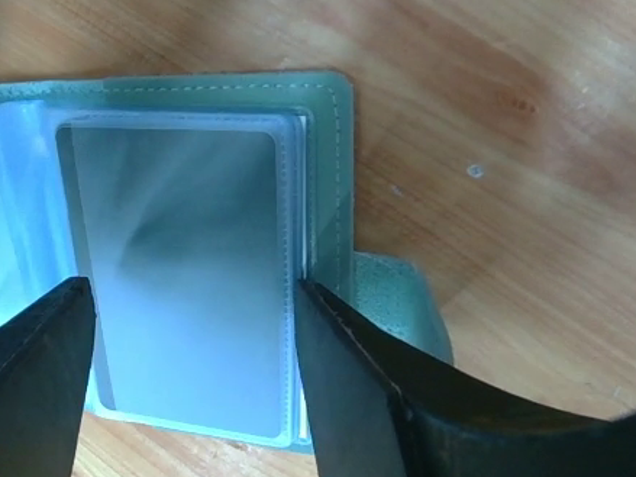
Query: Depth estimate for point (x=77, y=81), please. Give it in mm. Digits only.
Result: 144
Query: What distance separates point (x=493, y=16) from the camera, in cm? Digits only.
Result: 12.5
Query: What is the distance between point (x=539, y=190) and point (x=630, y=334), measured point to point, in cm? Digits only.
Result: 3.8
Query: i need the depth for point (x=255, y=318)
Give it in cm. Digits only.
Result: 15.6
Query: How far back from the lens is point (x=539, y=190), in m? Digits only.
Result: 0.137
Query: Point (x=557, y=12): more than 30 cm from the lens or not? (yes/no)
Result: no
